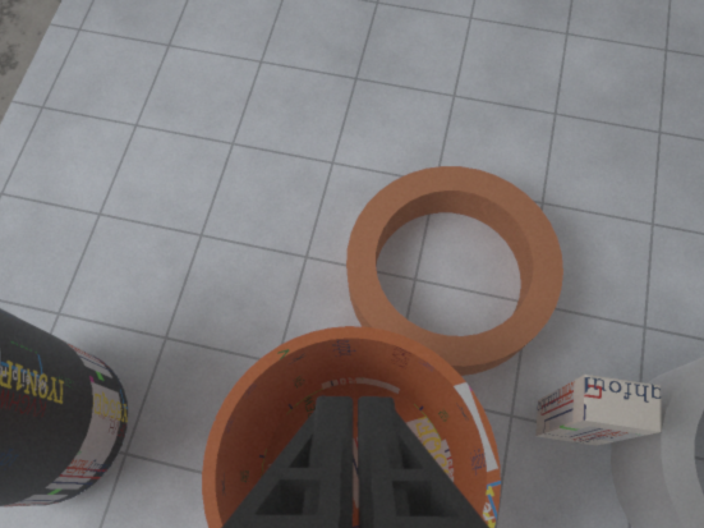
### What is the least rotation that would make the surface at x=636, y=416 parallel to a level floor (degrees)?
~0 degrees.

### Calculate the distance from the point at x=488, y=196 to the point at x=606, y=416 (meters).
~0.12 meters.

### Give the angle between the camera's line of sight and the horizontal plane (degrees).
~67 degrees.

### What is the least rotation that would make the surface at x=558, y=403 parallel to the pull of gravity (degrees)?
~0 degrees.

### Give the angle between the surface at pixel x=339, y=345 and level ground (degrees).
~89 degrees.

